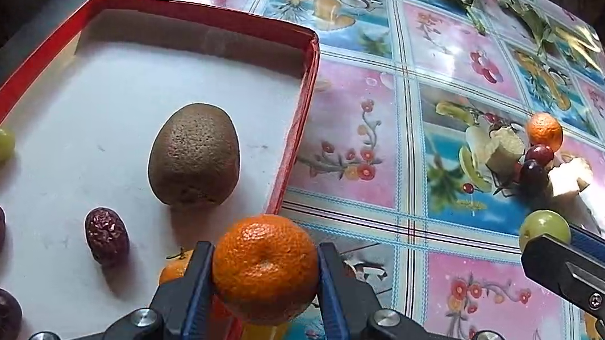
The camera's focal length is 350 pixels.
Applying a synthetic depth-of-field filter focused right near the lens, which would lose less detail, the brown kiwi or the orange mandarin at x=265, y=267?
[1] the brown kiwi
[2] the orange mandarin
2
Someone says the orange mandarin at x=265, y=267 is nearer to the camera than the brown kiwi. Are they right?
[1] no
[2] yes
2
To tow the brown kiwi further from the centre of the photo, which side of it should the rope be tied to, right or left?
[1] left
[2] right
1
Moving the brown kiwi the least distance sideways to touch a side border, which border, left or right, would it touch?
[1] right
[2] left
2
